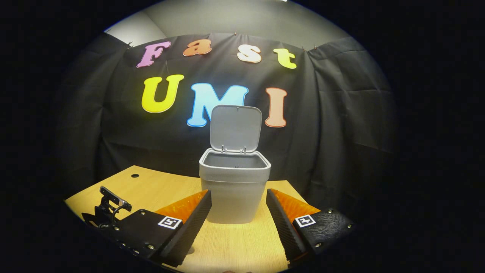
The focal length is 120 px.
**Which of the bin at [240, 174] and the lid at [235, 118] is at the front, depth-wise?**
the bin

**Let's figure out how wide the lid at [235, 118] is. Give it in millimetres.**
approx. 197 millimetres

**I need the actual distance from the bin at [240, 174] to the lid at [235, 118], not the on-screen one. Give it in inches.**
approx. 10.0 inches

